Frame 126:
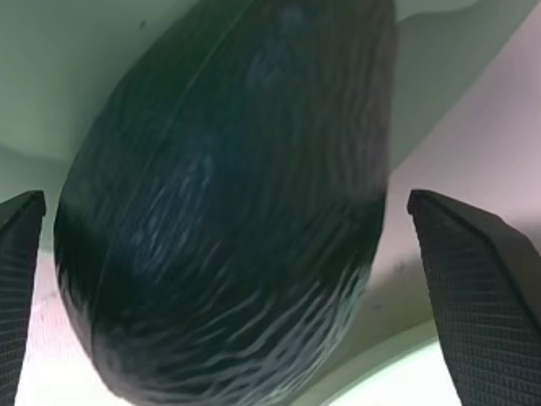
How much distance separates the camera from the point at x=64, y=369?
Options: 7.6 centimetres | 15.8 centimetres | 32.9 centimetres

15.8 centimetres

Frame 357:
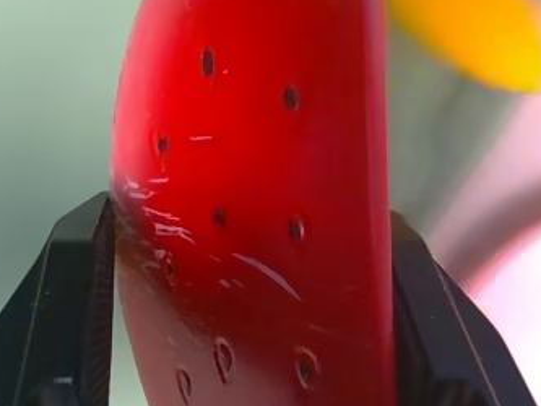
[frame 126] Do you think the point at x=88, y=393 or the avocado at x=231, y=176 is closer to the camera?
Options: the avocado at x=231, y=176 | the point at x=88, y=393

the avocado at x=231, y=176

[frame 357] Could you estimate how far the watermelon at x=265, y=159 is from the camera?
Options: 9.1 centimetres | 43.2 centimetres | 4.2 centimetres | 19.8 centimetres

9.1 centimetres

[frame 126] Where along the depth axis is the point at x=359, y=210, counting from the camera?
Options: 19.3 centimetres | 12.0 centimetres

12.0 centimetres

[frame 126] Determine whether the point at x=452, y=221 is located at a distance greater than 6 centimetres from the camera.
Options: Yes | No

Yes

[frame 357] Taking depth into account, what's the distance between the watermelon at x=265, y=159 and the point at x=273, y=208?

0.7 centimetres

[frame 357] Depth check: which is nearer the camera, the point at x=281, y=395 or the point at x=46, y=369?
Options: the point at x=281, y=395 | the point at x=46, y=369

the point at x=46, y=369

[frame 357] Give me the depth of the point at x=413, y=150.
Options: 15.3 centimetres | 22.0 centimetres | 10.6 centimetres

22.0 centimetres

